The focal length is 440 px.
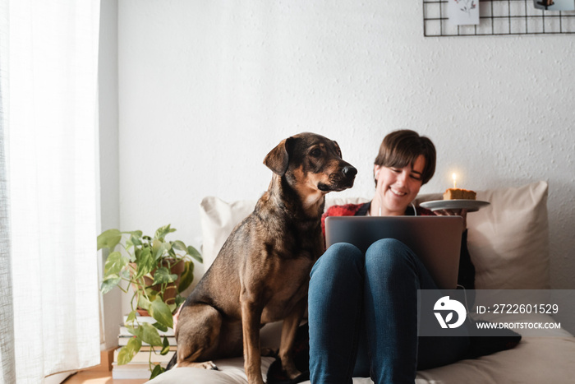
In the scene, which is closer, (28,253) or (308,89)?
(28,253)

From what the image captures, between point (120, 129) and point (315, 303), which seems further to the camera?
point (120, 129)

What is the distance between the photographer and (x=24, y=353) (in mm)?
1397

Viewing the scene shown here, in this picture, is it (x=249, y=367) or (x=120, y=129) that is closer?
(x=249, y=367)

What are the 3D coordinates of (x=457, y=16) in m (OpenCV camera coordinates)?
(0.80, -0.82, 2.09)

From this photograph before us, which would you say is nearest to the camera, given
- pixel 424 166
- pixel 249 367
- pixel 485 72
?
pixel 249 367

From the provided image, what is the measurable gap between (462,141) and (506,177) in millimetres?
263

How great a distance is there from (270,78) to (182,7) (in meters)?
0.57

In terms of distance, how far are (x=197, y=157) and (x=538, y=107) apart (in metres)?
1.64

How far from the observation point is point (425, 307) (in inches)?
48.7

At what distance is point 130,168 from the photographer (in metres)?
2.22

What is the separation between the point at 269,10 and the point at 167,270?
1.34 metres

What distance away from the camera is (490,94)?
2094mm

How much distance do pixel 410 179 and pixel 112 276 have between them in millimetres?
1292

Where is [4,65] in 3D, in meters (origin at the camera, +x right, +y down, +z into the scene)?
(-0.83, -0.37, 1.29)

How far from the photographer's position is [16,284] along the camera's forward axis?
55.3 inches

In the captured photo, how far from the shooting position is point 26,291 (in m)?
1.44

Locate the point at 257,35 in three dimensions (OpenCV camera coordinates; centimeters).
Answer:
(-15, -77, 219)

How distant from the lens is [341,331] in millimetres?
1031

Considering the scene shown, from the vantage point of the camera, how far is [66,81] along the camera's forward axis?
5.55 feet

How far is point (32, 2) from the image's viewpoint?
1538 millimetres

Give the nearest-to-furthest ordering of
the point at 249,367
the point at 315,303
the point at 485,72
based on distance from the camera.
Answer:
the point at 315,303 < the point at 249,367 < the point at 485,72

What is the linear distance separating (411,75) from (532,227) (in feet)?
2.92
